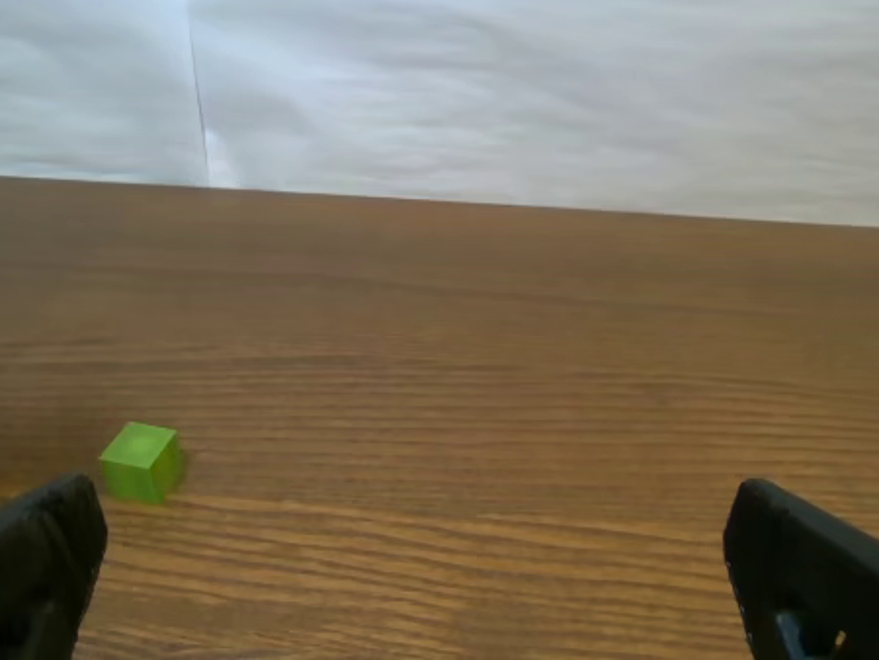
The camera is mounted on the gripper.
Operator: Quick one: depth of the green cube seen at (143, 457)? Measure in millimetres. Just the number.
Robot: 299
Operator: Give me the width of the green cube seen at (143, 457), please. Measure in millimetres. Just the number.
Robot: 37
